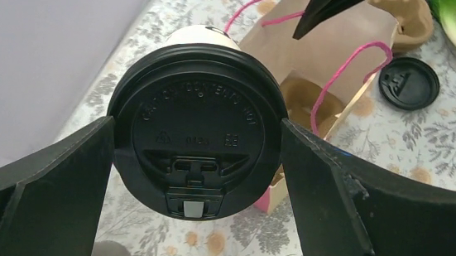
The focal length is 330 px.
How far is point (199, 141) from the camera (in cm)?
14.8
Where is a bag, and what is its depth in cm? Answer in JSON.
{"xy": [303, 65], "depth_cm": 52.7}
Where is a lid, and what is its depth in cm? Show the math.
Location: (408, 82)
Edge pixels: (390, 102), (427, 65)
Apparent size = √((427 - 390)² + (102 - 65)²) = 52 px
True size ≈ 9.0 cm
Depth = focal length × true size / apparent size = 330 × 9.0 / 52 = 57.1 cm
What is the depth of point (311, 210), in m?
0.106
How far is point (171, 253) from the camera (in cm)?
51.0
